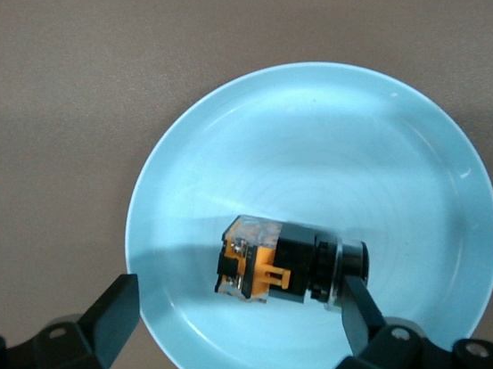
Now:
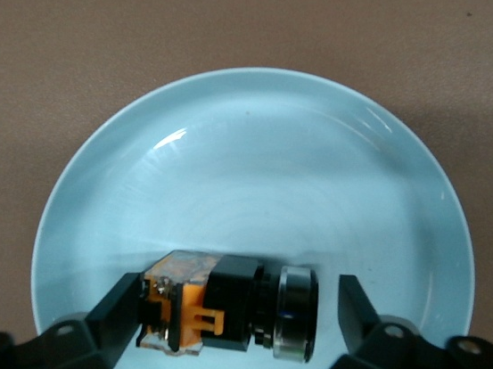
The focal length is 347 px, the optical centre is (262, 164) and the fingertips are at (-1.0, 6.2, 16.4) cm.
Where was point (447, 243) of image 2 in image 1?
[477, 227]
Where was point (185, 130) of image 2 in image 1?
[258, 112]
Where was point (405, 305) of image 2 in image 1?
[433, 275]
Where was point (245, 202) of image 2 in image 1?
[304, 178]
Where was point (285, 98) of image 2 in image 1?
[349, 91]
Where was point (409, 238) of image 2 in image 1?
[444, 221]
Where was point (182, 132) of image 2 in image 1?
[255, 114]
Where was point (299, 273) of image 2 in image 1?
[352, 243]
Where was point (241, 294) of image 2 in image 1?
[305, 257]
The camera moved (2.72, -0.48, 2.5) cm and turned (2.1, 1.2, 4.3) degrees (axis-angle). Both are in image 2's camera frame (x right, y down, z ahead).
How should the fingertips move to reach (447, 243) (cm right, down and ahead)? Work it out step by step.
Same point in image 1: (477, 227)
Lens distortion: small
Without the rotation = (477, 227) rotated by (-2.1, -1.2, -4.3) degrees = (473, 223)
Disparity in x = 473 − 447 = 26 px
Pixels from centre = 473 − 262 = 211 px
Depth = (focal length × move right − pixels from centre × move ahead) ÷ disparity = (347 × 2.72 − 211 × 2.5) ÷ 26 = (943.84 − 527.5) ÷ 26 = 416.34 ÷ 26 = 16.0 cm
Right of the camera = (x − centre x) × depth ÷ focal length = (447 − 262) × 16.0 ÷ 347 = 8.5 cm
Down from the camera = (y − centre y) × depth ÷ focal length = (243 − 164) × 16.0 ÷ 347 = 3.6 cm
From the fingertips = (right, down, depth) − fingertips = (8.5, 3.6, 16.0) − (-1.0, 6.2, 16.4) = (9.5, -2.6, -0.4) cm
Would the fingertips close on that exact spot? no
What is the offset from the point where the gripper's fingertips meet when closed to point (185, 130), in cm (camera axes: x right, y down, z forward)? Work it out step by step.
Same point in image 1: (258, 112)
Lens distortion: small
Without the rotation = (258, 112) rotated by (-2.1, -1.2, -4.3) degrees = (247, 126)
Disparity in x = 247 − 185 = 62 px
Pixels from centre = 247 − 262 = -15 px
Depth = (focal length × move right − pixels from centre × move ahead) ÷ disparity = (347 × 2.72 − (-15) × 2.5) ÷ 62 = (943.84 − (-37.5)) ÷ 62 = 981.34 ÷ 62 = 15.8 cm
Right of the camera = (x − centre x) × depth ÷ focal length = (185 − 262) × 15.8 ÷ 347 = -3.5 cm
Down from the camera = (y − centre y) × depth ÷ focal length = (130 − 164) × 15.8 ÷ 347 = -1.5 cm
From the fingertips = (right, down, depth) − fingertips = (-3.5, -1.5, 15.8) − (-1.0, 6.2, 16.4) = (-2.5, -7.7, -0.6) cm
Would the fingertips close on that exact spot? no
